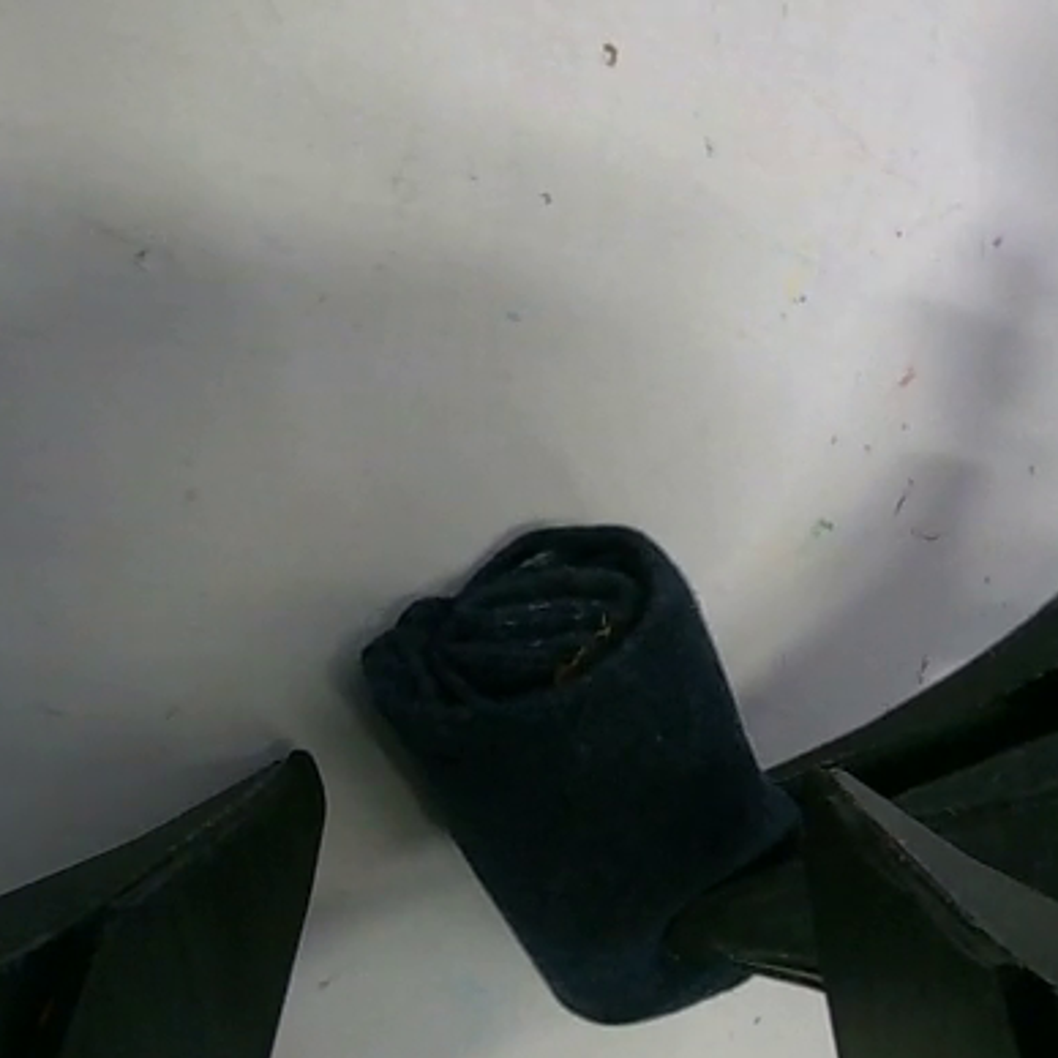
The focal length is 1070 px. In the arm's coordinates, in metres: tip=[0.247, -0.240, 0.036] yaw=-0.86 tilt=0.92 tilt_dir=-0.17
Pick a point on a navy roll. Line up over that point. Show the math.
Navy roll: at (557, 696)
Going straight down, the gripper lands at: (543, 781)
Offset right in the picture: about 0.003 m
Offset up in the picture: about 0.012 m
Picture right, in the arm's axes = (cos(yaw), sin(yaw)) = (cos(-0.86), sin(-0.86)) = (0.652, -0.758)
Picture up, in the arm's axes = (-sin(yaw), cos(yaw)) = (0.758, 0.652)
Move = offset right * picture right + offset up * picture up = 0.003 * (0.652, -0.758) + 0.012 * (0.758, 0.652) = (0.011, 0.006) m
Goal = tip + move = (0.247, -0.240) + (0.011, 0.006) = (0.258, -0.234) m
Distance to move = sqrt(0.011^2 + 0.006^2) = 0.013 m
Lined up before the move (within 0.02 m)? 0.013 < 0.02, so yes
